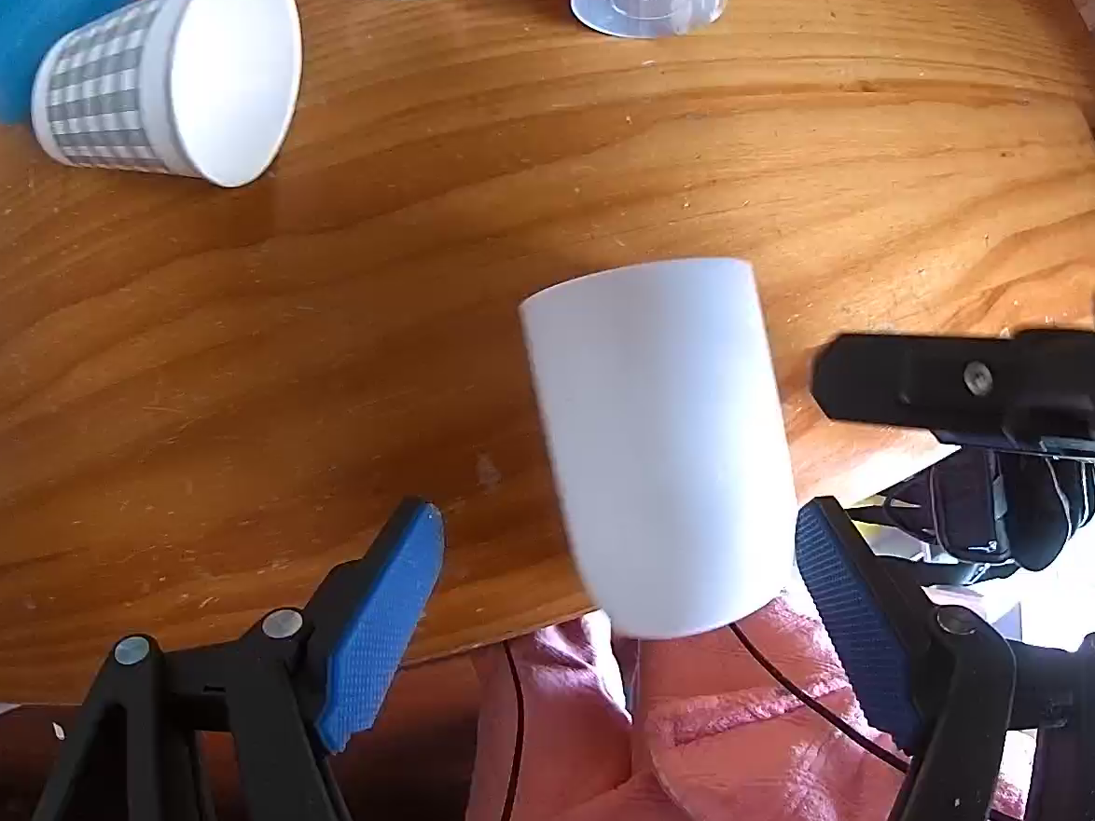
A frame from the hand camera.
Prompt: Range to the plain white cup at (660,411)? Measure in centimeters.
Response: 12.9 centimeters

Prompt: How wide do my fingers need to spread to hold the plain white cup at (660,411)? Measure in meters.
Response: 0.060 meters

